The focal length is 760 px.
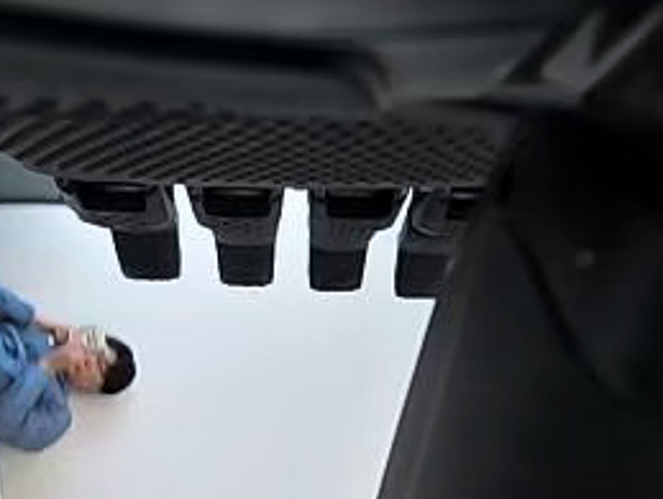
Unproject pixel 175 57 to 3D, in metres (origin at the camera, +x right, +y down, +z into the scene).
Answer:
(-0.010, -0.012, 0.051)

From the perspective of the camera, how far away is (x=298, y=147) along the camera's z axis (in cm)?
7.6

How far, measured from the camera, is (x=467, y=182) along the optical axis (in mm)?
83

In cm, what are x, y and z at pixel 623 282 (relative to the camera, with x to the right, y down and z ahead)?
(1.8, 0.2, 4.8)

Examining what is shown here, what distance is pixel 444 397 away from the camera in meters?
0.06

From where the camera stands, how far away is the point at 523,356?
2.02 inches

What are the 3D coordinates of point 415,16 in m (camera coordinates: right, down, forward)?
(0.005, -0.013, 0.048)

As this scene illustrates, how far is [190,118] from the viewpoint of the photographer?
2.90 inches

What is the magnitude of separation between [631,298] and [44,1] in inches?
1.53

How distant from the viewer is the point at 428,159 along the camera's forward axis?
75 mm

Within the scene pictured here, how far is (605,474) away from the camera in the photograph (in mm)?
48

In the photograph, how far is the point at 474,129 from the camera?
0.07 m

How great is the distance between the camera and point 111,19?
4.9cm
